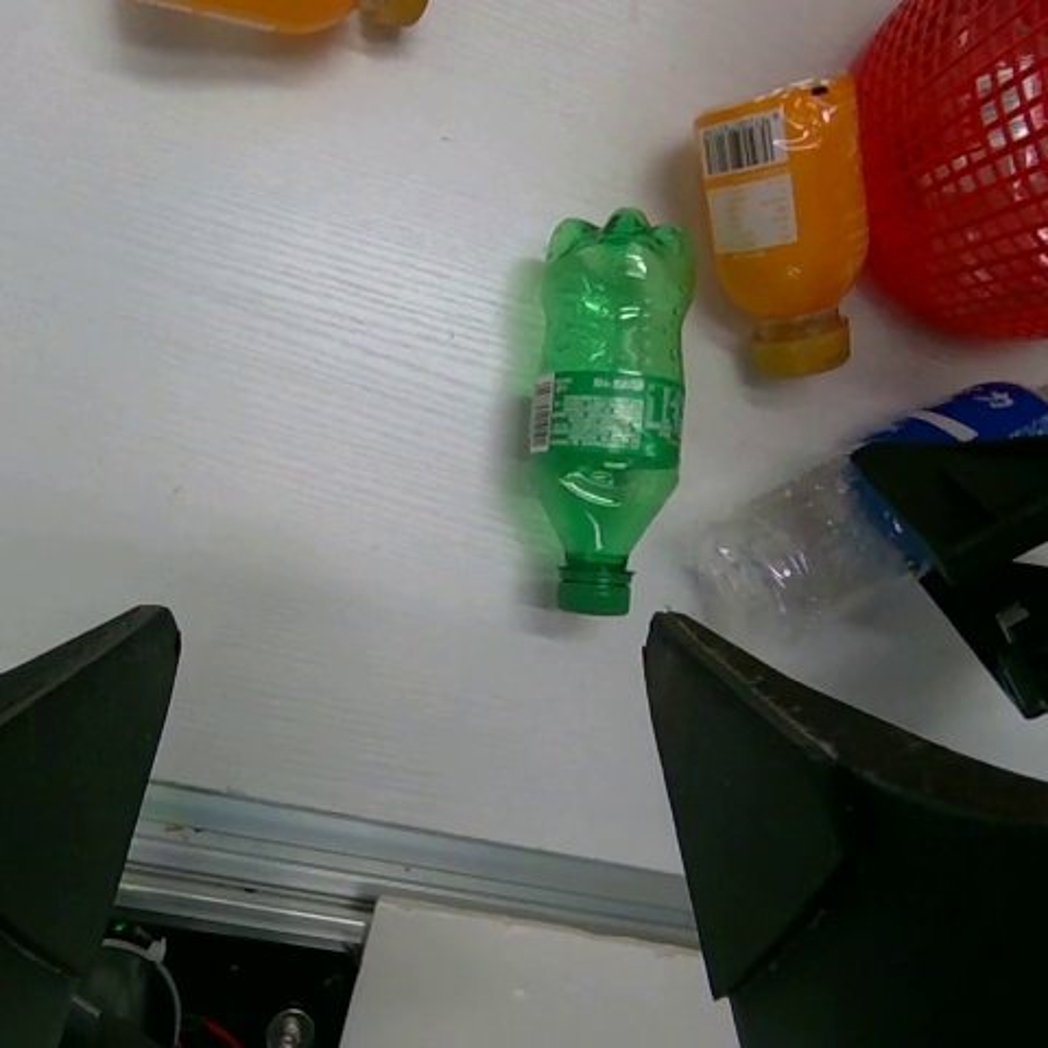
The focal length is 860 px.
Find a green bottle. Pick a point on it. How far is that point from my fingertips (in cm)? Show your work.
Where the fingertips would meet: pixel (406, 629), depth ≈ 14.9 cm
Green bottle: pixel (612, 405), depth ≈ 32.2 cm
Forward = object depth - fingertip depth = 32.2 - 14.9 = 17.3 cm
Right of the fingertips ≈ 7.1 cm
Down from the fingertips ≈ -6.5 cm
Distance = sqrt(forward^2 + right^2 + down^2) = sqrt(17.3^2 + 7.1^2 + (-6.5)^2) = 19.8 cm
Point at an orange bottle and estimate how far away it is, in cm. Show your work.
Location: (778, 208)
Edges: (774, 95), (809, 375)
Apparent size = sqrt((809 - 774)^2 + (375 - 95)^2) = 282 px
Real size ≈ 11.2 cm
Distance = focal length * real size / apparent size = 860 * 11.2 / 282 = 34.2 cm
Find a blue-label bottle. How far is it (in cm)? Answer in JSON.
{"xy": [848, 525], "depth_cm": 40.8}
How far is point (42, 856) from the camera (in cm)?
10.2
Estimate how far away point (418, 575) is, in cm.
36.6
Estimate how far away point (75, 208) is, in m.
0.335
